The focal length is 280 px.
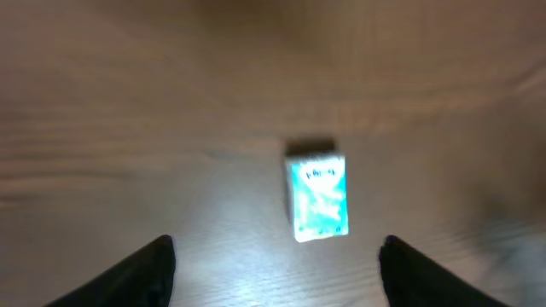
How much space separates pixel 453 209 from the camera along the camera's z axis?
30.8cm

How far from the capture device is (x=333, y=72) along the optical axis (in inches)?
10.47

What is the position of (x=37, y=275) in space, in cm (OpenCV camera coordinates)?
(-21.4, 10.9, 24.8)

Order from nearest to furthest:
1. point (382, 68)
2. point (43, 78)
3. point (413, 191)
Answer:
point (43, 78) < point (382, 68) < point (413, 191)

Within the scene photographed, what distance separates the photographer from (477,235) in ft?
1.044

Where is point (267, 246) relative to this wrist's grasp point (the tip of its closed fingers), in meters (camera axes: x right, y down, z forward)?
(-0.006, 0.060, 0.184)

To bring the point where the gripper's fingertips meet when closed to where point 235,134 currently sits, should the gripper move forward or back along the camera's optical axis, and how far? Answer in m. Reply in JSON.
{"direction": "forward", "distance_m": 0.163}

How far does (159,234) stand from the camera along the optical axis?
0.260 meters

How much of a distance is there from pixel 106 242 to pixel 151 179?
7.3 cm

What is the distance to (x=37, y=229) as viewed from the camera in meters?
0.243

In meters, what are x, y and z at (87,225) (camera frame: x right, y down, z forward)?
(-0.170, 0.065, 0.249)

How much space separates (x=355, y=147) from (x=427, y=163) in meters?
0.086

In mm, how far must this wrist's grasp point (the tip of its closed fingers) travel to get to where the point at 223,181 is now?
175

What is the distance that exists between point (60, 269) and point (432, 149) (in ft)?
1.261

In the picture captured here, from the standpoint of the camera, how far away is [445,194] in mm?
304

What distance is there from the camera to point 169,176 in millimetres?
254

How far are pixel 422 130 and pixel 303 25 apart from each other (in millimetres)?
164

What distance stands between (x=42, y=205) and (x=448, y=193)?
401mm

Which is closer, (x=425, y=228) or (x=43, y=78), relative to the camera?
(x=43, y=78)

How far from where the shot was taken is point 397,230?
301 mm

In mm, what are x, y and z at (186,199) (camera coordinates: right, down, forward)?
(-83, 43, 260)

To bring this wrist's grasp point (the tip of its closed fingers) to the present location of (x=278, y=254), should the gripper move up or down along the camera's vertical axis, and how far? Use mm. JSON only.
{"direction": "down", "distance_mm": 69}

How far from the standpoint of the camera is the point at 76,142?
238 millimetres

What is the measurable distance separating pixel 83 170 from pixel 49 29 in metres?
0.118

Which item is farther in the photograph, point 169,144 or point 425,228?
point 425,228

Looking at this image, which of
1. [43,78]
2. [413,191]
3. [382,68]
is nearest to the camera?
[43,78]

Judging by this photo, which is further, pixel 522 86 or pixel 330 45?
pixel 522 86
